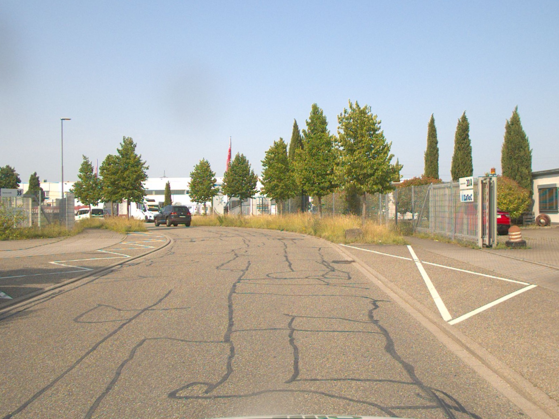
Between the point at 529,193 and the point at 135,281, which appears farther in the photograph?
the point at 529,193

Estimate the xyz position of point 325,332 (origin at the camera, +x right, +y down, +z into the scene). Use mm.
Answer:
(561, 1432, 6865)

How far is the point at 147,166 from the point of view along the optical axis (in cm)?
3693

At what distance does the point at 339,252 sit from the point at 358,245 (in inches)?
82.2

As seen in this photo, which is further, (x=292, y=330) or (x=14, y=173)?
(x=14, y=173)

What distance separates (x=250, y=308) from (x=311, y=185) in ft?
71.2

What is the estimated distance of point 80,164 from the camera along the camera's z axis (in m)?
48.0

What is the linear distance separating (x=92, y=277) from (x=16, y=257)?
5200 millimetres

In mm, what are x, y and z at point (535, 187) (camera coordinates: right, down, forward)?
(15117, -1225, 33153)

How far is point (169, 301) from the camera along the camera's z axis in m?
9.12

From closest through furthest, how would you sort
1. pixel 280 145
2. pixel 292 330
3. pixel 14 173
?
pixel 292 330
pixel 280 145
pixel 14 173

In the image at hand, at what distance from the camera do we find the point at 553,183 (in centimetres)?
3064

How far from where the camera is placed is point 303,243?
2260 cm

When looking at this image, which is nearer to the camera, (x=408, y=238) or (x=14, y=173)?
(x=408, y=238)

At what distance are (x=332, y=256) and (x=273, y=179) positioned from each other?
69.6 feet

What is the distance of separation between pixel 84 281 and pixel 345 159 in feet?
41.4

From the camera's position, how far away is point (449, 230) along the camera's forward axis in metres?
20.4

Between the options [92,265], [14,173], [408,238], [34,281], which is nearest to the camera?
[34,281]

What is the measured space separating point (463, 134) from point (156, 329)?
37.7 meters

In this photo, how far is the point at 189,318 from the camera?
7.71 meters

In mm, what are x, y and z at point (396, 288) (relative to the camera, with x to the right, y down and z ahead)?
(2139, 1380, 10349)

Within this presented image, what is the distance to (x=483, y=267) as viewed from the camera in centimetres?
1249

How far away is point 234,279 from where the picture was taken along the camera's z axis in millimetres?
11654
